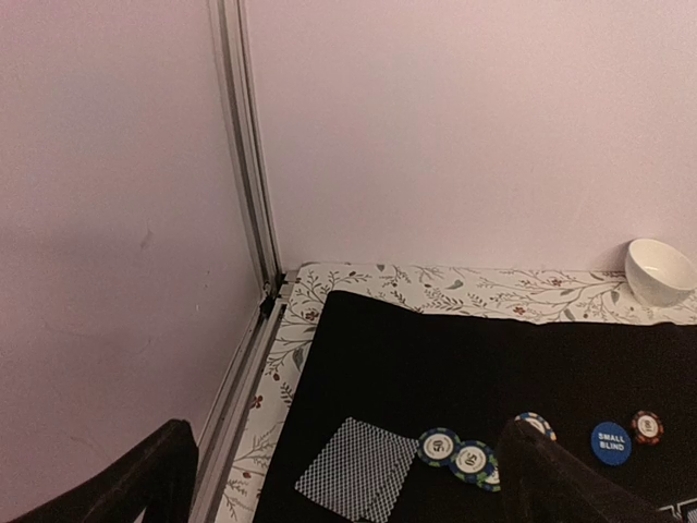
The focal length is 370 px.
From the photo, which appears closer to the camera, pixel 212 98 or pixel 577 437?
pixel 577 437

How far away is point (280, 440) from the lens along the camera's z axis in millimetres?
298

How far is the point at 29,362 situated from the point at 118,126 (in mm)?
175

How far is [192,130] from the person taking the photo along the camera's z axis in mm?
331

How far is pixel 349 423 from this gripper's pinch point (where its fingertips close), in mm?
243

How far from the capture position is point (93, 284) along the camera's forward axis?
21.9 cm

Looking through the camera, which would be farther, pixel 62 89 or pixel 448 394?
pixel 448 394

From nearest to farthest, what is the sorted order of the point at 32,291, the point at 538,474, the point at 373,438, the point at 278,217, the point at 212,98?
the point at 538,474, the point at 32,291, the point at 373,438, the point at 212,98, the point at 278,217

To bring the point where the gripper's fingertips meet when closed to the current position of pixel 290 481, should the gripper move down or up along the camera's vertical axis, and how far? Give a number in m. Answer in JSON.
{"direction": "down", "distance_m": 0.135}

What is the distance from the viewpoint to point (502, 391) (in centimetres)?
33.4

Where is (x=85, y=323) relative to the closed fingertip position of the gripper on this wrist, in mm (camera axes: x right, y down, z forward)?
(-179, -6, 117)

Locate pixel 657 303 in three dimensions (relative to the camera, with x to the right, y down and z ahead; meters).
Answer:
(0.424, 0.064, 0.379)

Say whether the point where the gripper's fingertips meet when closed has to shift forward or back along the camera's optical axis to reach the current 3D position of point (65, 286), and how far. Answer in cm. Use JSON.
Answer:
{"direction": "forward", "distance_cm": 9.9}

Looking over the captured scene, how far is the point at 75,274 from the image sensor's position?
0.201 meters

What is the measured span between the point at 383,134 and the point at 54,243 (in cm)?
35.0

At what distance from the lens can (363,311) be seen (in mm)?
416

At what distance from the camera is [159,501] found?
75 millimetres

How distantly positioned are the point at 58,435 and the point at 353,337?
29.5 cm

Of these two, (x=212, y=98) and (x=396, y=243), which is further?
(x=396, y=243)

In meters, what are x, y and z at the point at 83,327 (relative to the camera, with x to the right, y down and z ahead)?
(-0.179, 0.048, 0.208)

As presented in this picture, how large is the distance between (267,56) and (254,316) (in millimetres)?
340

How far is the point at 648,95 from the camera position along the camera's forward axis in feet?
1.052

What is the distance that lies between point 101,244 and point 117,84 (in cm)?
11.9

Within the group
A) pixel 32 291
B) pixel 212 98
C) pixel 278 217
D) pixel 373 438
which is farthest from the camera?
pixel 278 217

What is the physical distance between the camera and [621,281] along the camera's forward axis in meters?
0.452

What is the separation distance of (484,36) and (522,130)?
11.8cm

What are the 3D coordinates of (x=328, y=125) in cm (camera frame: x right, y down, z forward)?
(-2.0, -15.3, 41.7)
